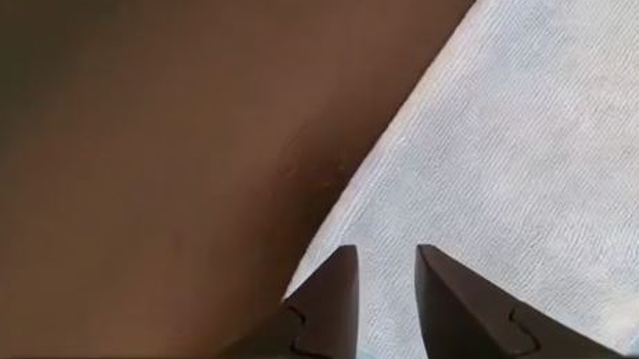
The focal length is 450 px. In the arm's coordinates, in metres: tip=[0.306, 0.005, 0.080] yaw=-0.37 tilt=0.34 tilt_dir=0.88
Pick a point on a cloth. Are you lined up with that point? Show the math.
Cloth: pixel (582, 142)
Spot straight below the gripper: (351, 229)
Gap right in the picture ≈ 0.102 m
Gap up in the picture ≈ 0.038 m
Picture right, in the arm's axes = (cos(yaw), sin(yaw)) = (cos(-0.37), sin(-0.37)) = (0.932, -0.362)
Picture up, in the arm's axes = (-sin(yaw), cos(yaw)) = (0.362, 0.932)
Move = gap right × picture right + gap up × picture up = 0.102 × (0.932, -0.362) + 0.038 × (0.362, 0.932) = (0.109, -0.002) m
Goal = tip + move = (0.306, 0.005) + (0.109, -0.002) = (0.415, 0.003) m
Distance to move = √(0.109² + (-0.002)²) = 0.109 m
Lined up (within 0.02 m)? 0.109 ≥ 0.02, so no
